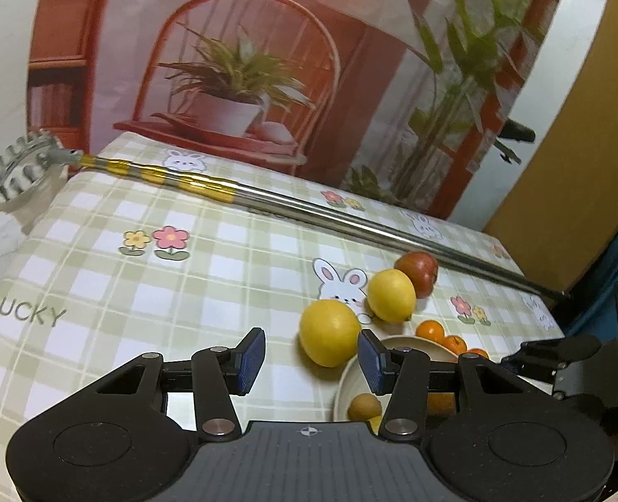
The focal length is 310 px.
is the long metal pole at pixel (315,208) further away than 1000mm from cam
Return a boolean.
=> False
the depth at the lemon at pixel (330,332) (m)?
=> 0.24
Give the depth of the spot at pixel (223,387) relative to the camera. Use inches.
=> 3
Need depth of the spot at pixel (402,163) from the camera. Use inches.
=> 30
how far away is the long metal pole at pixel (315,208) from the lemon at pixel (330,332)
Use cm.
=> 22
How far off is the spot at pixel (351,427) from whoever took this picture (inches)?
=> 2
